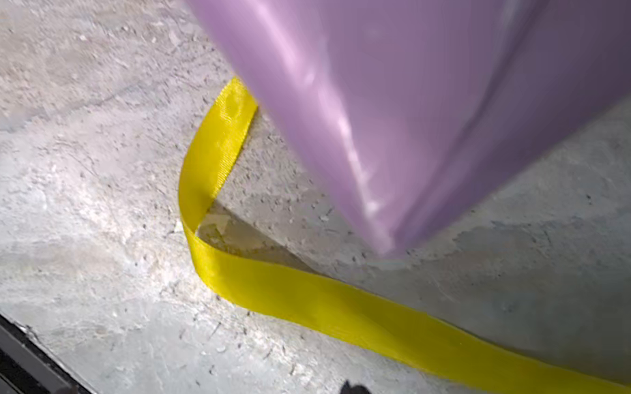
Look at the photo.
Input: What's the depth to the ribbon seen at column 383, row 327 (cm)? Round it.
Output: 18 cm from the camera.
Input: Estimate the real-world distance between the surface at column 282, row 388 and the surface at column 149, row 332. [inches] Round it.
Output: approx 2 in
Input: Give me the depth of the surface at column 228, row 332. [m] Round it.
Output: Approximately 0.18 m.
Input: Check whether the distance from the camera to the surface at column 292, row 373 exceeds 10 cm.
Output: Yes.
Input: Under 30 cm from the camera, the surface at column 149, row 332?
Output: Yes.
